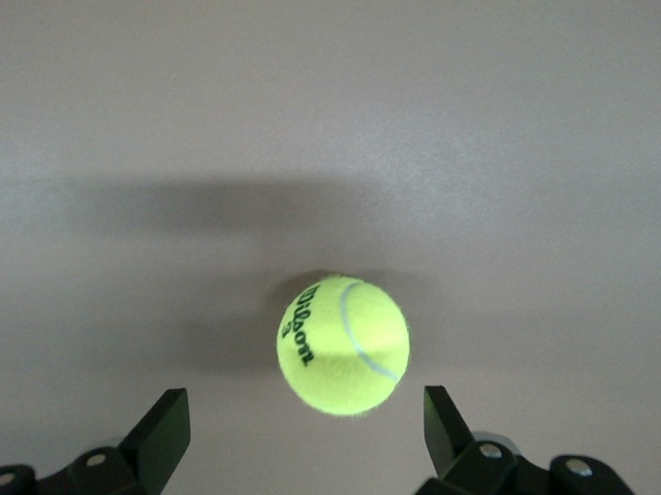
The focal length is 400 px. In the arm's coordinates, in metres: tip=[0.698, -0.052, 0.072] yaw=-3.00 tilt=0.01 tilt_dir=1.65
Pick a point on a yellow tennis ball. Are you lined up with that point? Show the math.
Yellow tennis ball: at (343, 334)
Going straight down, the gripper lands at: (308, 372)
Error right in the image ≈ 0.016 m
Error up in the image ≈ 0.018 m
Image right, in the arm's axes = (cos(yaw), sin(yaw)) = (cos(-3.00), sin(-3.00)) = (-0.990, -0.141)
Image up, in the arm's axes = (-sin(yaw), cos(yaw)) = (0.141, -0.990)
Move = error right * image right + error up * image up = 0.016 * (-0.990, -0.141) + 0.018 * (0.141, -0.990) = (-0.013, -0.020) m
Target = tip + move = (0.698, -0.052) + (-0.013, -0.020) = (0.685, -0.072) m
Length of the move = sqrt((-0.013)^2 + (-0.020)^2) = 0.024 m
Lined up (within 0.02 m)? 0.024 >= 0.02, so no
